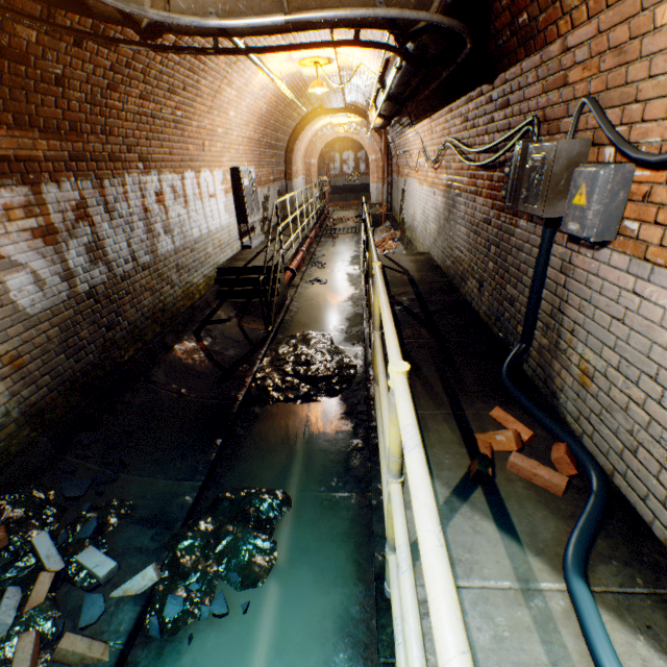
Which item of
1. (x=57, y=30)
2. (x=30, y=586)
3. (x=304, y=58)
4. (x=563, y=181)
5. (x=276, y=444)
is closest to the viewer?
(x=57, y=30)

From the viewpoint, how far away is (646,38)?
1578mm

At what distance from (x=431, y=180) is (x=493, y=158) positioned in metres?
3.54

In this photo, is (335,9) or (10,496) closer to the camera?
(335,9)

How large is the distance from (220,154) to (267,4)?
616 cm

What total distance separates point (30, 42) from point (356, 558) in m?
4.99

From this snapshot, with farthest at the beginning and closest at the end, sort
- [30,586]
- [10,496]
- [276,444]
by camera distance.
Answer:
[276,444] > [10,496] > [30,586]

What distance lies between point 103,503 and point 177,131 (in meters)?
5.37

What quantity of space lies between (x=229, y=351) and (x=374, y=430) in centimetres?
290

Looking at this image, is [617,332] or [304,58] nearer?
[617,332]

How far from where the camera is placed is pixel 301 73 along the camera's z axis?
26.4 ft

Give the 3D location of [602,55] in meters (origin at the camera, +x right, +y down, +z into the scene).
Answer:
(1.50, -1.55, 1.86)

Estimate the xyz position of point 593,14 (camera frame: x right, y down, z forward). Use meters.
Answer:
(1.42, -1.75, 1.83)

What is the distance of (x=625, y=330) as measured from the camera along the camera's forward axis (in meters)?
1.91

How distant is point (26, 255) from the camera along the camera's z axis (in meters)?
3.06

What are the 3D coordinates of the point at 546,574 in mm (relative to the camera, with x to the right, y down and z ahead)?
(1040, 1178, 1628)

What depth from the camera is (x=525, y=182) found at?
248cm

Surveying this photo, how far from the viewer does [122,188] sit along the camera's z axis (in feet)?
14.1

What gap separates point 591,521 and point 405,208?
1009 cm

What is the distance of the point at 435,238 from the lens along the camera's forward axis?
21.7ft

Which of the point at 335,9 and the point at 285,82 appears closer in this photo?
the point at 335,9

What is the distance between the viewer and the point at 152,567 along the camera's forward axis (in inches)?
98.5

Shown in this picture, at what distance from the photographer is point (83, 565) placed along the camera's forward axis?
251 cm
